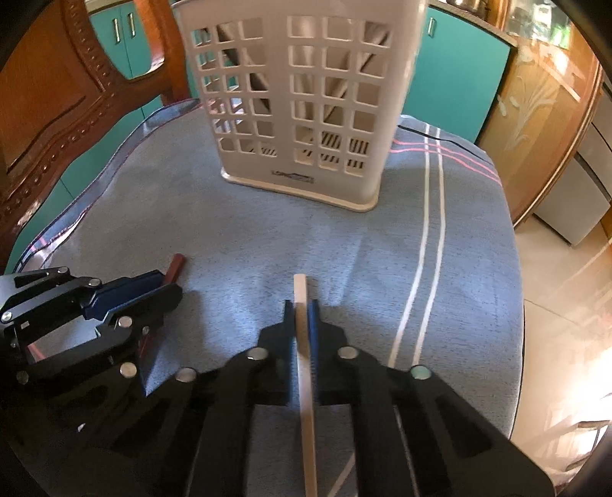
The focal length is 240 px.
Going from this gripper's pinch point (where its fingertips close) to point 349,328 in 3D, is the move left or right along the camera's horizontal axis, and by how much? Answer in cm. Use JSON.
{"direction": "right", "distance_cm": 2.5}

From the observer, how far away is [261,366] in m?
0.074

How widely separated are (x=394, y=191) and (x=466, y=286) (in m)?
0.092

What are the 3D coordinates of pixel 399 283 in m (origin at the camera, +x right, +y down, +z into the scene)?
(0.059, 0.021, 0.132)

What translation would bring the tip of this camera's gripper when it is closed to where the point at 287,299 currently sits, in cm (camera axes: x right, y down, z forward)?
(-0.9, -0.8, 0.0)

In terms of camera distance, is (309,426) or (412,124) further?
(412,124)

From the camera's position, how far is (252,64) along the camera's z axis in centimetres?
10.0

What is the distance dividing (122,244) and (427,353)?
22.3 centimetres

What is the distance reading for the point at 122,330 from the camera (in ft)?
0.251

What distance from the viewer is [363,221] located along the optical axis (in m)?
0.158

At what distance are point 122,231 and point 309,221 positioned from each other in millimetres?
152

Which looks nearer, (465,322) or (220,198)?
(465,322)

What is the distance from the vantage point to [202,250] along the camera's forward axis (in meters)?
0.147

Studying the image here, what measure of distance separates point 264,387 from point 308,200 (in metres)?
0.131

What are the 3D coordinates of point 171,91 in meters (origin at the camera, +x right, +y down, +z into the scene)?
(-0.167, -0.202, 0.217)

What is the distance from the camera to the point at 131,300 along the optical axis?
0.315 feet

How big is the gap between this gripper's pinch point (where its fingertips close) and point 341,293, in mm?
24

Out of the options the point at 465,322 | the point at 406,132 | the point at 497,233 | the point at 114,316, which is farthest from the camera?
the point at 406,132

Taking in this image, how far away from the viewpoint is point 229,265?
142 millimetres

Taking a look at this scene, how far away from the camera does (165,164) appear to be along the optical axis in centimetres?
19.0

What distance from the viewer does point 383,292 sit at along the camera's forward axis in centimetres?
13.0

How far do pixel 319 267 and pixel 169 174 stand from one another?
0.161 m

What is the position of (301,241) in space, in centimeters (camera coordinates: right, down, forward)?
(0.0, -0.5, 15.0)

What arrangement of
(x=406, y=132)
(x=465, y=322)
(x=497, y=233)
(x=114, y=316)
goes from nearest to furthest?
(x=114, y=316), (x=465, y=322), (x=497, y=233), (x=406, y=132)

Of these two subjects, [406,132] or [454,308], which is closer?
[454,308]

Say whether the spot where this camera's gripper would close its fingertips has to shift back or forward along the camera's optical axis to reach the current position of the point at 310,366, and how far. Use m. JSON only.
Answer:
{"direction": "back", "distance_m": 0.025}

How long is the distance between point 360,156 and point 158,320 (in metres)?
0.148
